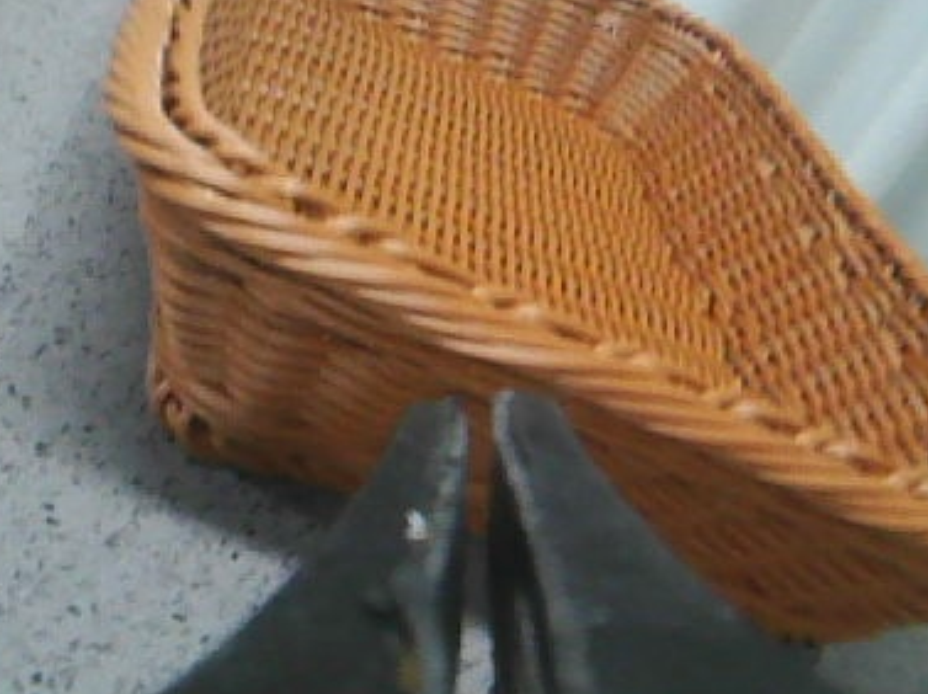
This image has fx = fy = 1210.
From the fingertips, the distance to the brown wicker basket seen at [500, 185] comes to 280 millimetres.
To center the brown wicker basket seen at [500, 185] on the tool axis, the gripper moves 12 millimetres to the right and 62 millimetres down.
